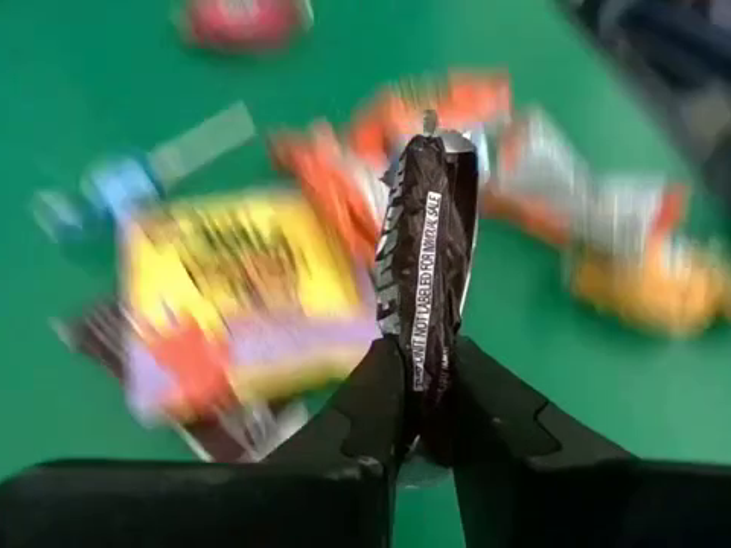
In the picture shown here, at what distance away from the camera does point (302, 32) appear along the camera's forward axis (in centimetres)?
25.0

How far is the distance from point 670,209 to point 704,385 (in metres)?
0.063

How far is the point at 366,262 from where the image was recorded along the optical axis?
16.3 centimetres

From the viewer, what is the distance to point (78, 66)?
0.222 metres

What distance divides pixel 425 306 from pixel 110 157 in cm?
15.7

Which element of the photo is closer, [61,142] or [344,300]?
[344,300]

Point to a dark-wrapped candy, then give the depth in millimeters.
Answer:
(425, 245), 101 millimeters

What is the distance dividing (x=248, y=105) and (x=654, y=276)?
0.563ft

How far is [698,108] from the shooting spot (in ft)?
0.791

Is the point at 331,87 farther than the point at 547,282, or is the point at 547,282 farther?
the point at 331,87

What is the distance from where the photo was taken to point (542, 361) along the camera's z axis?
160mm

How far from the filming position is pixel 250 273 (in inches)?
6.17

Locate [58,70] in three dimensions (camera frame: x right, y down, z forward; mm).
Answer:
(-139, -92, 219)

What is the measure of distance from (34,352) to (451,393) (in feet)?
0.427

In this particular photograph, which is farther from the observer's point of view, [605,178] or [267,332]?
[605,178]

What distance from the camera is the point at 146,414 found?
0.139 metres

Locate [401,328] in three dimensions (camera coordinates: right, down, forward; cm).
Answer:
(0.7, 1.1, 9.8)

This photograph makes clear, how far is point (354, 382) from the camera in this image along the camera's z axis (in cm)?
8.1
